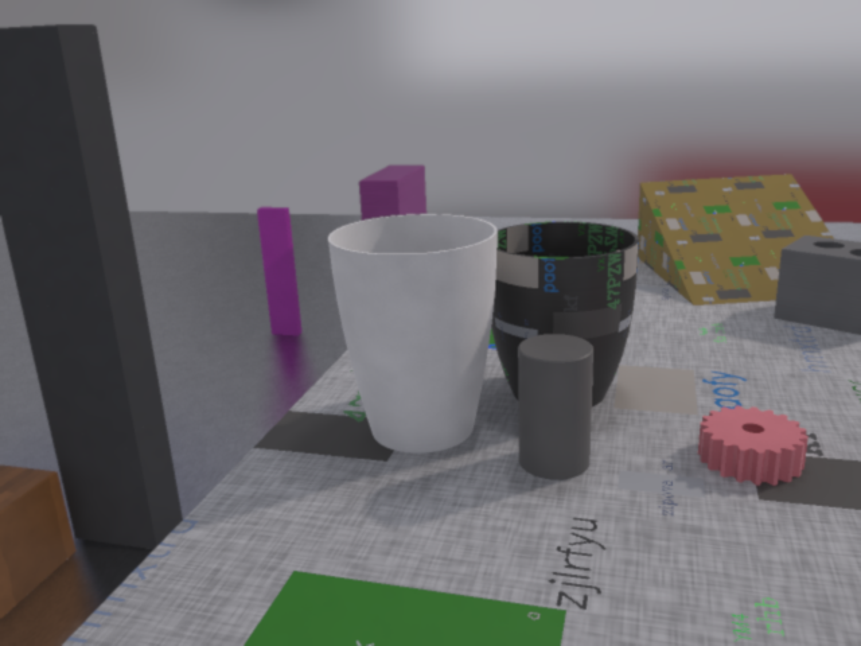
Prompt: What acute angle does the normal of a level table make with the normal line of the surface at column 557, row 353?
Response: 0°

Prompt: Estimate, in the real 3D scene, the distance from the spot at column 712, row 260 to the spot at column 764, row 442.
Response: 33.8 cm

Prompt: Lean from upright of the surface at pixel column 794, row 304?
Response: 0°

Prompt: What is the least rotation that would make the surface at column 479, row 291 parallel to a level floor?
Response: 86°

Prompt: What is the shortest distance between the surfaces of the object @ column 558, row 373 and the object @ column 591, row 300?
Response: 2.6 cm

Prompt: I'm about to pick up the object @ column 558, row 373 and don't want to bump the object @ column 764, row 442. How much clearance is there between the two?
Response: 6.1 cm

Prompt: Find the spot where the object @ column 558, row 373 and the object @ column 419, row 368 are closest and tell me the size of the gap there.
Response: 2.5 cm

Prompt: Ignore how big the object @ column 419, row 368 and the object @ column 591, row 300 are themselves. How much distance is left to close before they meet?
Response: 0.6 cm

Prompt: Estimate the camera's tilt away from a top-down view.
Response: 70°

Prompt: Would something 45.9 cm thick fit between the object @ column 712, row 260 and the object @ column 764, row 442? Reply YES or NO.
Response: NO

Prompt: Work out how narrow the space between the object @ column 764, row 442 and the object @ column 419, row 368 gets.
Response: 12.5 cm

